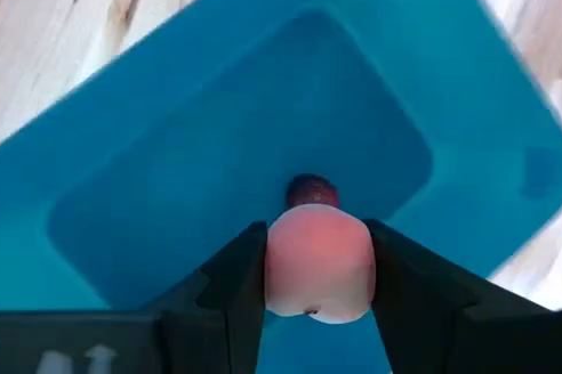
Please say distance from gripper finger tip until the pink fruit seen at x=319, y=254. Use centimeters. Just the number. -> 2.1
